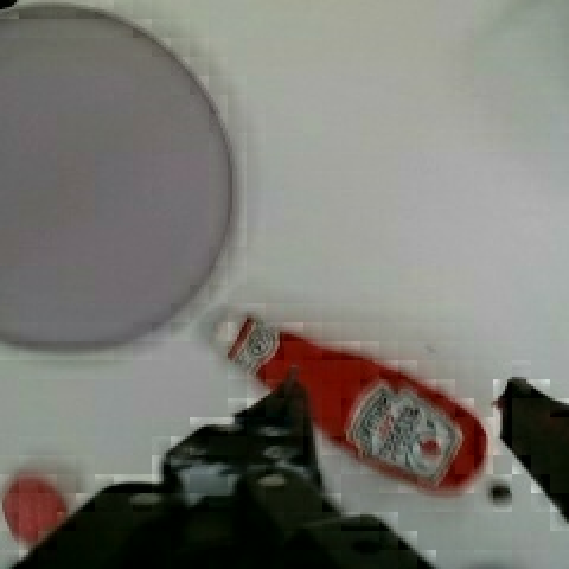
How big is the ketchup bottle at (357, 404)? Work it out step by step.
True span ~ 19.8 cm
Edges: (218, 335), (479, 465)
Apparent span = sqrt((479 - 218)**2 + (465 - 335)**2) = 292 px
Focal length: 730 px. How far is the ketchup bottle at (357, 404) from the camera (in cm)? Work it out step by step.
Depth = focal length * true span / apparent span = 730 * 19.8 / 292 = 49.5 cm
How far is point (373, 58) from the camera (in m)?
0.527
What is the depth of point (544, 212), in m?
0.519
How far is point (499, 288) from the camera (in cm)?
51.7
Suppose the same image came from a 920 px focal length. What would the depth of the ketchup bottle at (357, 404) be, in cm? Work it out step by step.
Depth = focal length * true span / apparent span = 920 * 19.8 / 292 = 62.4 cm
